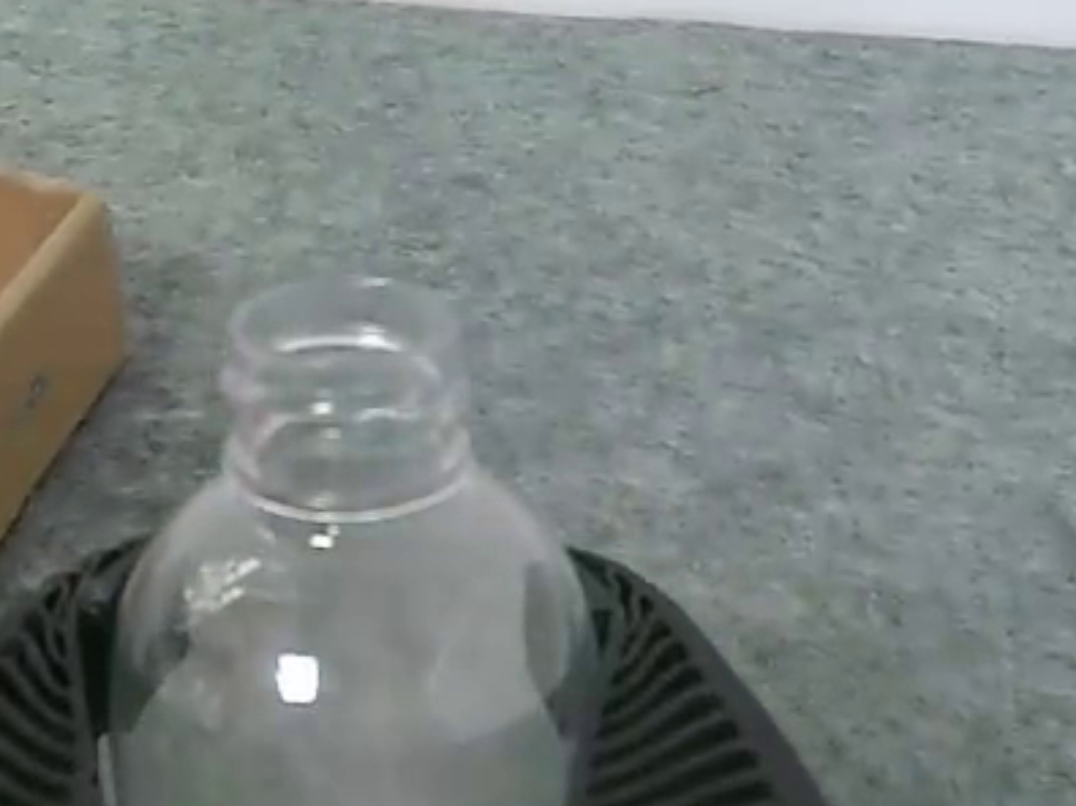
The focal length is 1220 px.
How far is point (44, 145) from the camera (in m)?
0.357
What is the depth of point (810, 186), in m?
0.358
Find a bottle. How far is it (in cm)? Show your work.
Pixel: (358, 654)
Edges: (118, 627), (589, 627)
Span in pixels = 589 - 118 = 471 px
Actual span ≈ 4.3 cm
Distance = focal length · actual span / span in pixels = 1220 · 4.3 / 471 = 11.1 cm
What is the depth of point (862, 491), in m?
0.288
